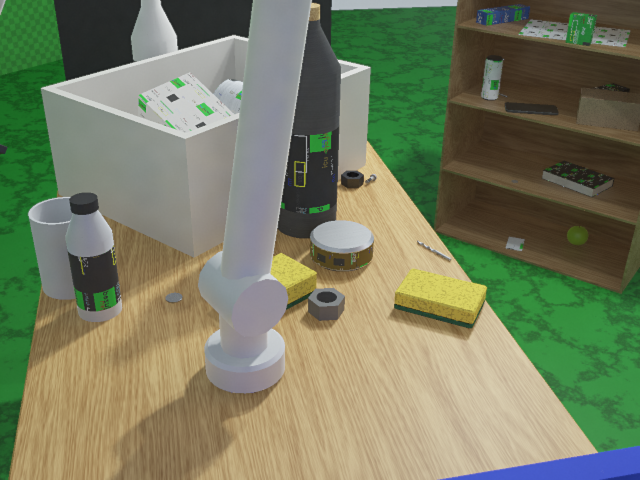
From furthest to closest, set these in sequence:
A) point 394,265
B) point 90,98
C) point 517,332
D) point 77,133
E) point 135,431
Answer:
point 517,332, point 90,98, point 77,133, point 394,265, point 135,431

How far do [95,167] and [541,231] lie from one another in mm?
1916

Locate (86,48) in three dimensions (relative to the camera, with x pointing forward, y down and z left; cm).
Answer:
(152.7, -38.7, 47.2)

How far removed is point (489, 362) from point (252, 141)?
1.198 ft

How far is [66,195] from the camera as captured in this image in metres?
1.16

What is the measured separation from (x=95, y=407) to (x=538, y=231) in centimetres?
214.5

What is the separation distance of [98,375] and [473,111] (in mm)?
2039

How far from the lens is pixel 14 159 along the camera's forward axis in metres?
3.13

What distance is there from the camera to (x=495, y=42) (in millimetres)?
2567

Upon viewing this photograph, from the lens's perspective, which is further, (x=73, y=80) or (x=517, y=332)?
(x=517, y=332)

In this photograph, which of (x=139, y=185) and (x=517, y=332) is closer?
(x=139, y=185)

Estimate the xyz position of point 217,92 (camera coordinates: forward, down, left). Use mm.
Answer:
(1207, -236, 164)

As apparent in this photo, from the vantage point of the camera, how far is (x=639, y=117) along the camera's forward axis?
7.132 feet

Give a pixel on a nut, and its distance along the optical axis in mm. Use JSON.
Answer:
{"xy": [352, 179], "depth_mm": 1199}

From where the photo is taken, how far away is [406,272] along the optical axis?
3.241ft

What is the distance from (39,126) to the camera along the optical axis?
346.0cm

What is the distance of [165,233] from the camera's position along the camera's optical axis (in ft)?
3.38

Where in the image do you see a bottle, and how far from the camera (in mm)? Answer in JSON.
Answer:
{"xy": [92, 260], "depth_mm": 841}

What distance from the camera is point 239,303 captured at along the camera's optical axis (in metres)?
0.72
